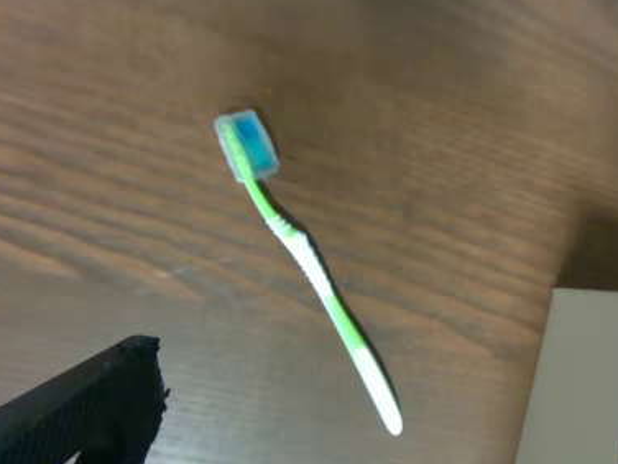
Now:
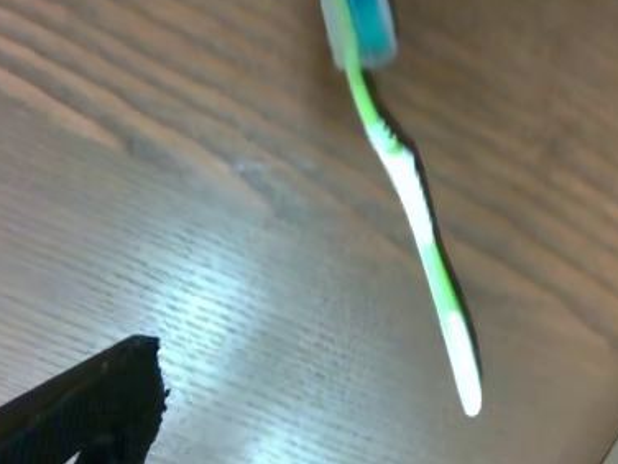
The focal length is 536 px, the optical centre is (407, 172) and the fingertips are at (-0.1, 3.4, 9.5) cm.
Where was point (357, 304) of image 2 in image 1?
[285, 362]
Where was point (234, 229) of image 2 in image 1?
[176, 322]
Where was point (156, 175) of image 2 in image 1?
[108, 291]
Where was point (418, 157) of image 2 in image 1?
[309, 235]
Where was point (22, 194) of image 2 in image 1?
out of view
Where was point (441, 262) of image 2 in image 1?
[344, 312]
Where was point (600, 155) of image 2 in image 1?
[443, 209]
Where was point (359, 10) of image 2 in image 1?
[247, 141]
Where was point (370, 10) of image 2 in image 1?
[256, 140]
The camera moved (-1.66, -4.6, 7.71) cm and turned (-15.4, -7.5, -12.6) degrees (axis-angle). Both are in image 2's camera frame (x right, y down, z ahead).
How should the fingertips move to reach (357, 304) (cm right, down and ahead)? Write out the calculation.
Same point in image 1: (285, 362)
Lens distortion: small
Without the rotation = (285, 362) rotated by (15.4, 7.5, 12.6) degrees = (341, 188)
Parallax in y = 188 − 304 = -116 px
Pixels from centre = 188 − 172 = 16 px
Depth = (focal length × move down − pixels from centre × move ahead) / parallax = (536 × (-4.6) − 16 × 7.71) / (-116) = (-2465.6 − 123.36) / (-116) = -2588.96 / (-116) = 22.3 cm
Right of the camera = (x − centre x) × depth / focal length = (357 − 407) × 22.3 / 536 = -2.1 cm
Down from the camera = (y − centre y) × depth / focal length = (304 − 172) × 22.3 / 536 = 5.5 cm
Offset = (right, down, depth) − fingertips = (-2.1, 5.5, 22.3) − (-0.1, 3.4, 9.5) = (-2.0, 2.1, 12.8) cm
Between the fingers? no
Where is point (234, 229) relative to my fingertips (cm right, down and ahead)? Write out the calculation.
Same point in image 1: (176, 322)
Lens distortion: small
Without the rotation = (176, 322) rotated by (15.4, 7.5, 12.6) degrees = (250, 129)
Parallax in y = 129 − 229 = -100 px
Pixels from centre = 129 − 172 = -43 px
Depth = (focal length × move down − pixels from centre × move ahead) / parallax = (536 × (-4.6) − (-43) × 7.71) / (-100) = (-2465.6 − (-331.53)) / (-100) = -2134.07 / (-100) = 21.3 cm
Right of the camera = (x − centre x) × depth / focal length = (234 − 407) × 21.3 / 536 = -6.9 cm
Down from the camera = (y − centre y) × depth / focal length = (229 − 172) × 21.3 / 536 = 2.3 cm
Offset = (right, down, depth) − fingertips = (-6.9, 2.3, 21.3) − (-0.1, 3.4, 9.5) = (-6.8, -1.1, 11.8) cm
Between the fingers? no
